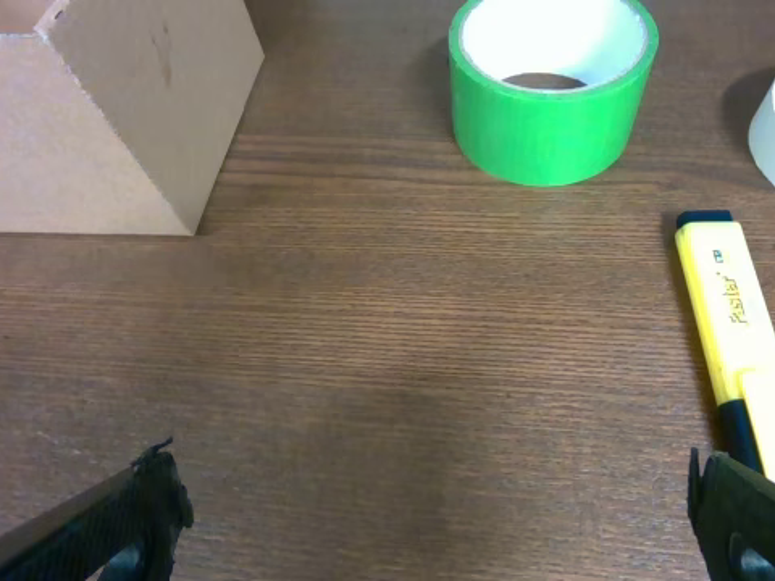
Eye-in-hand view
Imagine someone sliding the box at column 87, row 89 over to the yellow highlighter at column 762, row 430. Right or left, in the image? Right
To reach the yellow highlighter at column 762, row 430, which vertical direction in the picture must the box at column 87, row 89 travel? Down
